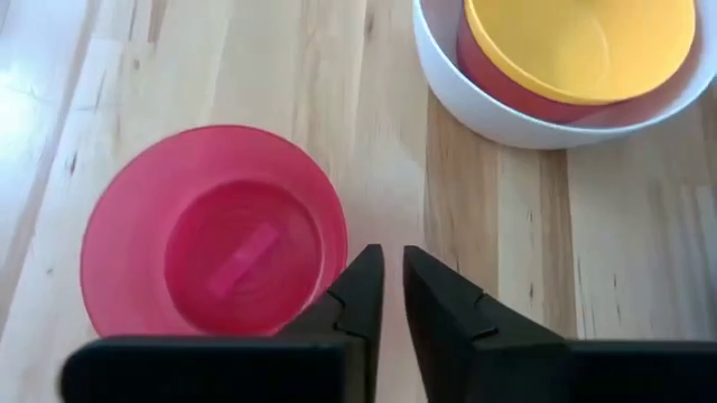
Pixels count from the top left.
[request] To reach the white bowl seen at (x=538, y=128) from the image centre, should the gripper move away from or towards the image's left edge?
1. towards 2. away from
[reply] 2
[request] If the image were rotated by two quarter turns, would the white bowl seen at (x=538, y=128) sit on the right or left?
1. left 2. right
[reply] 1
